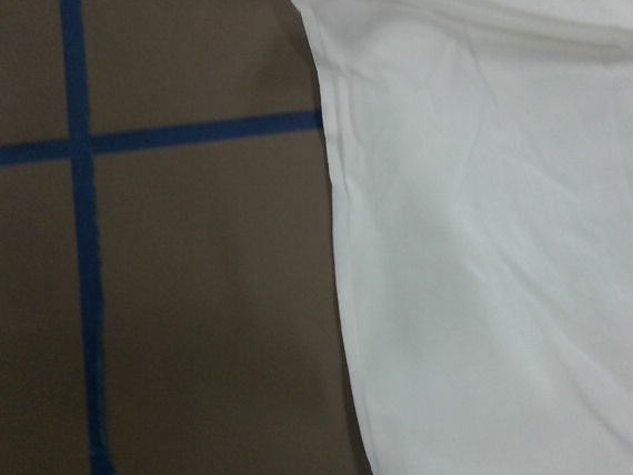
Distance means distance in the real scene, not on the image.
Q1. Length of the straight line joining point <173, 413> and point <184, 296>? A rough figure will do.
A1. about 2 inches

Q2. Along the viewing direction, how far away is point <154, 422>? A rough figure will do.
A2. about 9 inches

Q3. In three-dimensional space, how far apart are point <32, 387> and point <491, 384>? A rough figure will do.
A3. about 8 inches

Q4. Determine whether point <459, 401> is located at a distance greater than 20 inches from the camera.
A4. no

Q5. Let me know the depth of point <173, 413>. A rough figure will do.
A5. about 9 inches

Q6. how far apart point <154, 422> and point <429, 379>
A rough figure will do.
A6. about 5 inches

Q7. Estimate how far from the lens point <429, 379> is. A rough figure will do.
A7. about 9 inches

